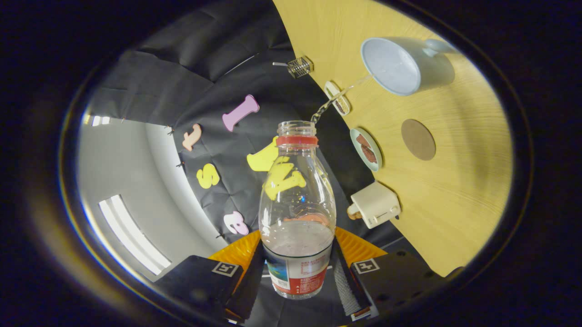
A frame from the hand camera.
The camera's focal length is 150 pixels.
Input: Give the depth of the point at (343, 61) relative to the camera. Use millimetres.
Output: ~259 millimetres.
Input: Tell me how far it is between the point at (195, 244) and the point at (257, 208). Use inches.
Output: ~36.5 inches.
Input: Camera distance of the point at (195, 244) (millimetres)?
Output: ~1066 millimetres.
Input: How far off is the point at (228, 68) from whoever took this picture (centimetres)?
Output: ~77.1 centimetres.
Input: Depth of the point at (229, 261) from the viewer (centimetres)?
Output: ~7.4 centimetres.
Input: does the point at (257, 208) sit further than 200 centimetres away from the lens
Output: No.
